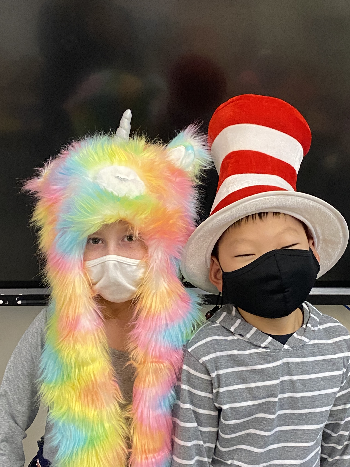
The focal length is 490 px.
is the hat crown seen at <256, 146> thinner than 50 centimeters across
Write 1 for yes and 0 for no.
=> 1
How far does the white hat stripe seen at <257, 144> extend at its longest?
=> It's about 17.7 centimeters long.
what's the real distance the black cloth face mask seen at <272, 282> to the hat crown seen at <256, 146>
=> The distance is about 26.9 centimeters.
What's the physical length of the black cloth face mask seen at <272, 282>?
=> It comes to about 19.0 centimeters.
